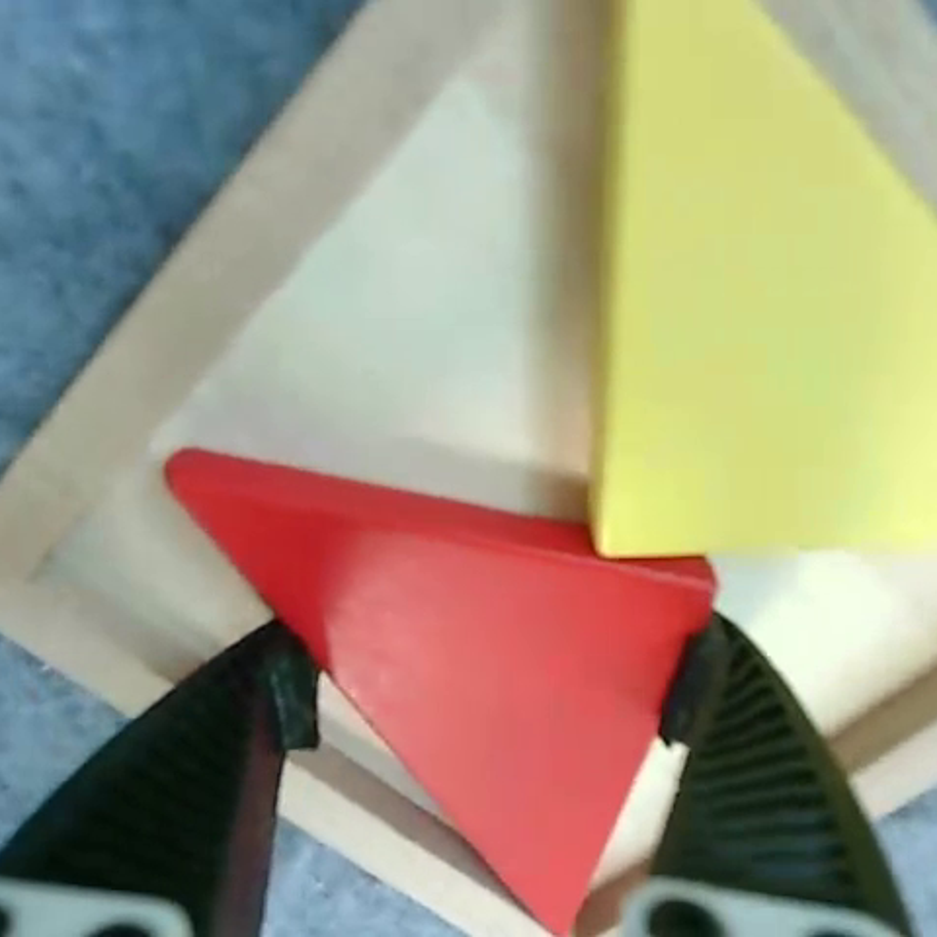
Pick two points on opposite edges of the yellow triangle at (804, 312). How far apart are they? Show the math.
Real size ~ 4.9 cm
Opposite edges: (804, 57), (804, 547)
Apparent size = 547 - 57 = 490 px
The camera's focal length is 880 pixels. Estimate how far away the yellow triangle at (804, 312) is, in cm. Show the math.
Distance = focal length * real size / apparent size = 880 * 4.9 / 490 = 8.8 cm
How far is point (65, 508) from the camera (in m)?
0.10
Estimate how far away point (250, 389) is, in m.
0.10
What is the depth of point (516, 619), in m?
0.11
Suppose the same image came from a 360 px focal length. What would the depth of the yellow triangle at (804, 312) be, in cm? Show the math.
Distance = focal length * real size / apparent size = 360 * 4.9 / 490 = 3.6 cm
